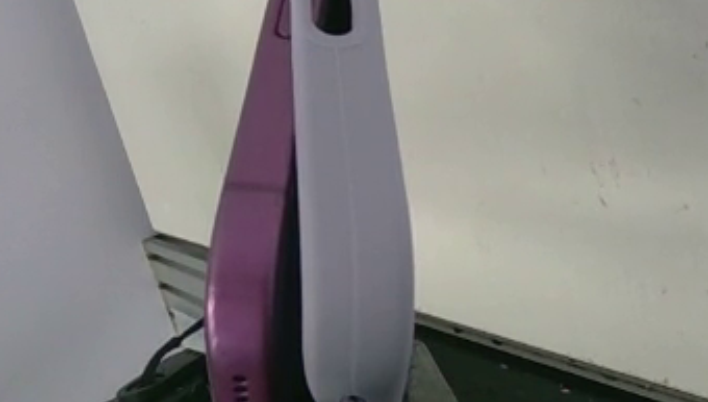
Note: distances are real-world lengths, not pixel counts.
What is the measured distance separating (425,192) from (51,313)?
51.1cm

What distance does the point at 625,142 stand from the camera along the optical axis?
290mm

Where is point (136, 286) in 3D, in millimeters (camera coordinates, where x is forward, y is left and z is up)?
(840, 201, -80)

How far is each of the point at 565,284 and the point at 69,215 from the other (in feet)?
1.869

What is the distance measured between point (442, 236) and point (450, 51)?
9.1cm

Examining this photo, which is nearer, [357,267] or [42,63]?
[357,267]

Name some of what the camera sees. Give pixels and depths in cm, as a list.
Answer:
- lilac phone case [350,153]: 10.1 cm

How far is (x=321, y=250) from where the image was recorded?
0.317 ft

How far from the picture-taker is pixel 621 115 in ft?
0.940

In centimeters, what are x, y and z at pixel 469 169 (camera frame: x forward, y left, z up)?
(36.7, -4.8, 1.2)

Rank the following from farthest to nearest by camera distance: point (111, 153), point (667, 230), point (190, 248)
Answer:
point (111, 153) > point (190, 248) > point (667, 230)

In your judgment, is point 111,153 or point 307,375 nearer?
point 307,375

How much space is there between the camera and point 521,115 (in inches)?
12.93

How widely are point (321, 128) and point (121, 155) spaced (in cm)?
74.9

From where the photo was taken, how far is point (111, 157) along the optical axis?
817 mm

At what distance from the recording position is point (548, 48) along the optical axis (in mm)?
304

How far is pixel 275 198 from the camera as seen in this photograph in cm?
10.5

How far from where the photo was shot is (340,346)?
0.310 ft
